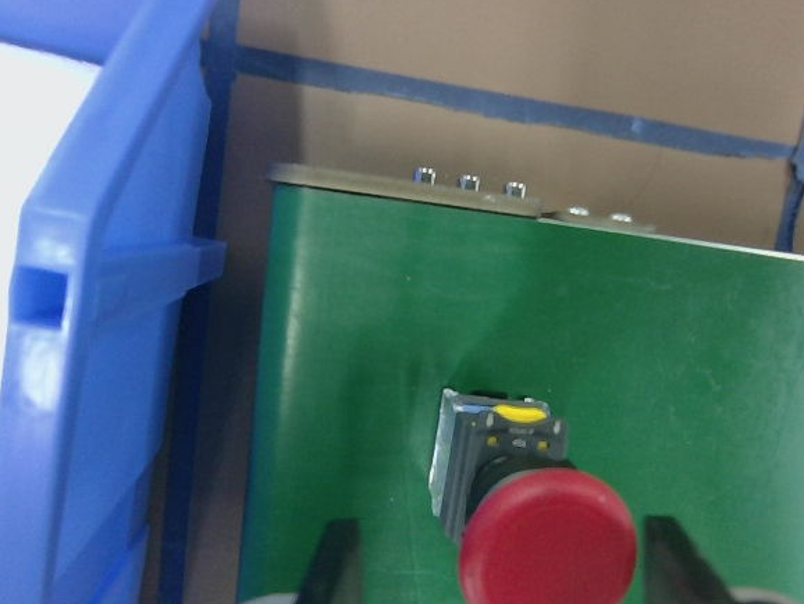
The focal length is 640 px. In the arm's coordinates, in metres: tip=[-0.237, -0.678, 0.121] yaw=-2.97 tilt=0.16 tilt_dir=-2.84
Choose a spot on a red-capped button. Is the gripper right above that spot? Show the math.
Red-capped button: pixel (548, 549)
Where the gripper would land: (498, 549)
Error right in the picture ~ 0.006 m
Error up in the picture ~ 0.010 m
Picture right, in the arm's axes = (cos(yaw), sin(yaw)) = (cos(-2.97), sin(-2.97)) = (-0.985, -0.171)
Picture up, in the arm's axes = (-sin(yaw), cos(yaw)) = (0.171, -0.985)
Move = error right * picture right + error up * picture up = 0.006 * (-0.985, -0.171) + 0.010 * (0.171, -0.985) = (-0.004, -0.011) m
Goal = tip + move = (-0.237, -0.678) + (-0.004, -0.011) = (-0.241, -0.689) m
Distance to move = sqrt((-0.004)**2 + (-0.011)**2) = 0.012 m
Lined up (within 0.02 m)? 0.012 < 0.02, so yes
